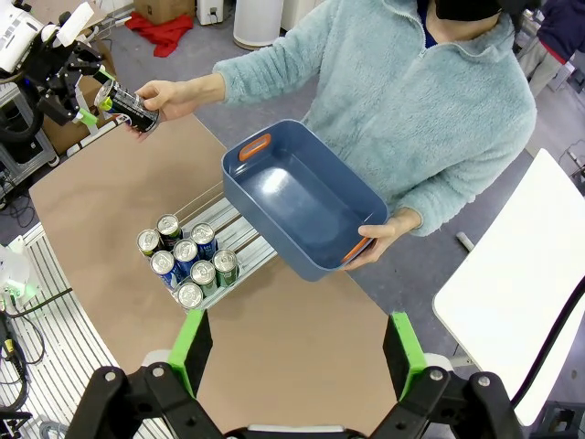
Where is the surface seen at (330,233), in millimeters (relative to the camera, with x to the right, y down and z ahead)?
(75, 11, 632)

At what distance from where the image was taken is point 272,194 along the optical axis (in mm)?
648

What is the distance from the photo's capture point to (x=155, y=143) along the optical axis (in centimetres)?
93.6

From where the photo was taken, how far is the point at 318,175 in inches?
26.31

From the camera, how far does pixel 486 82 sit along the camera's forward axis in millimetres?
467

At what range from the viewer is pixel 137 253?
0.787m

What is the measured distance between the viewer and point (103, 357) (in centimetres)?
77.6

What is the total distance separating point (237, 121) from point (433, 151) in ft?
5.840

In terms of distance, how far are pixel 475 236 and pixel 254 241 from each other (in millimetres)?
1848

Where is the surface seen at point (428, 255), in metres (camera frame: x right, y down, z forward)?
(0.859, 0.172, 1.943)

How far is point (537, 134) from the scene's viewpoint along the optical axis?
280.7cm

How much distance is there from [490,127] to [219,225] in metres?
0.673

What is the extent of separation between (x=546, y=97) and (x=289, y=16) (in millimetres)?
3635

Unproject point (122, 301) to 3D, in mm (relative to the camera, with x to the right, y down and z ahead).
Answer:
(-422, 182, 730)

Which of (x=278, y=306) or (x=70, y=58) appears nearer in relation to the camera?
(x=70, y=58)

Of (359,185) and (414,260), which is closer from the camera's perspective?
(359,185)

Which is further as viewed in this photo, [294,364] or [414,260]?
[414,260]

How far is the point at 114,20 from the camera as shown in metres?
2.532

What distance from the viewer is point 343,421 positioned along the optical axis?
68.5 centimetres

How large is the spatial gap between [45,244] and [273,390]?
855mm

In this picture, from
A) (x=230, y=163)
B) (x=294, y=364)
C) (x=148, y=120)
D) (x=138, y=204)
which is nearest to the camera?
(x=148, y=120)

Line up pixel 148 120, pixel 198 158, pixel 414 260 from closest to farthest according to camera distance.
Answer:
pixel 148 120 < pixel 198 158 < pixel 414 260

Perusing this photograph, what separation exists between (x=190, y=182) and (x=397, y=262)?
1.397 meters
